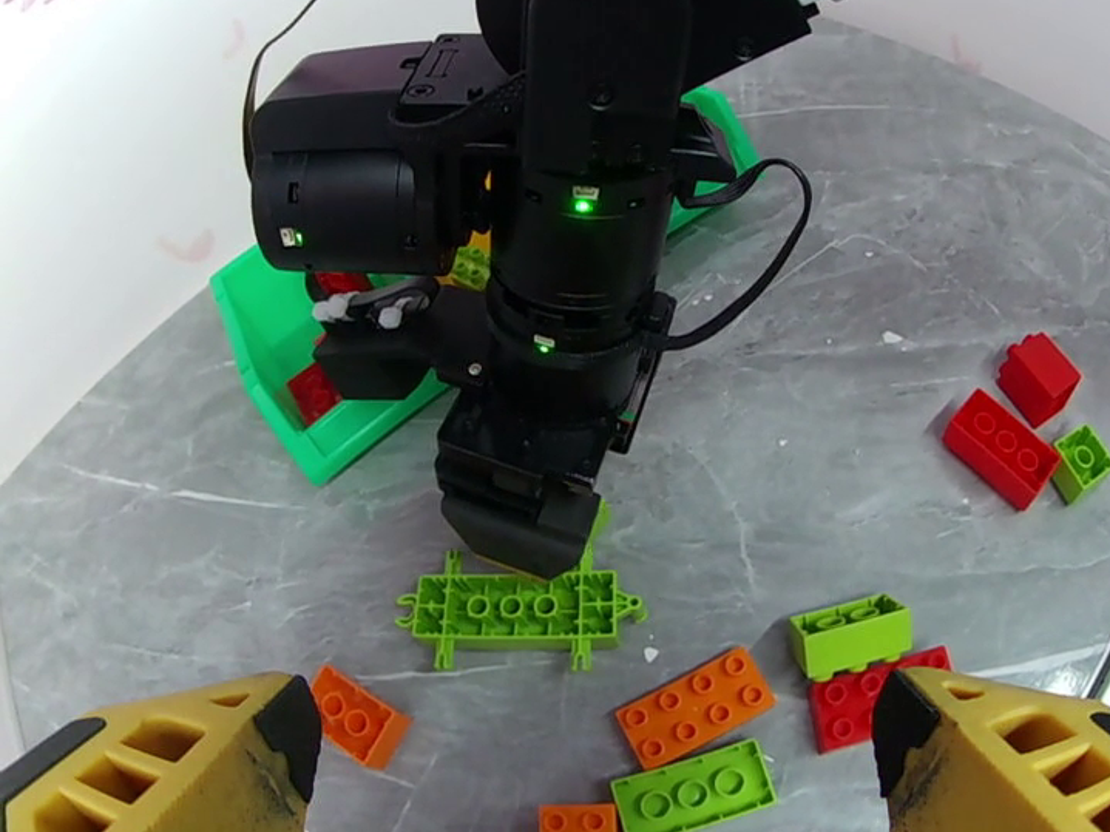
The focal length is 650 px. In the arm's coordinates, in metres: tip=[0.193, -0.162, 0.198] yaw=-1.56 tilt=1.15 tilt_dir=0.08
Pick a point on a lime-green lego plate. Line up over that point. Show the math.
Lime-green lego plate: pixel (517, 605)
Going straight down, the gripper lands at: (673, 782)
Offset right in the picture ≈ -0.068 m
Offset up in the picture ≈ 0.086 m
Picture right, in the arm's axes = (cos(yaw), sin(yaw)) = (cos(-1.56), sin(-1.56)) = (0.011, -1.000)
Picture up, in the arm's axes = (-sin(yaw), cos(yaw)) = (1.000, 0.011)
Move = offset right × picture right + offset up × picture up = -0.068 × (0.011, -1.000) + 0.086 × (1.000, 0.011) = (0.085, 0.069) m
New position = tip + move = (0.193, -0.162) + (0.085, 0.069) = (0.278, -0.093) m
Length of the move = √(0.085² + 0.069²) = 0.109 m
Already lined up (within 0.02 m)? 0.109 ≥ 0.02, so no
